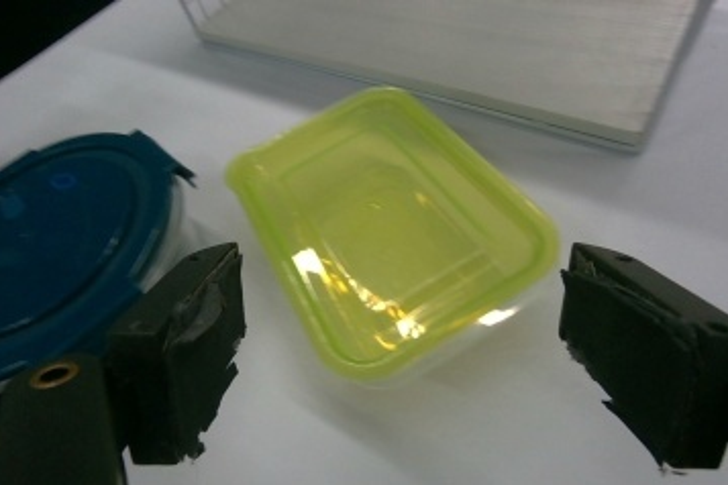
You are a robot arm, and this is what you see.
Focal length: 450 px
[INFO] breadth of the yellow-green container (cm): 11.1
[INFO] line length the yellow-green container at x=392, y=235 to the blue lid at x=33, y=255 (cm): 17.0
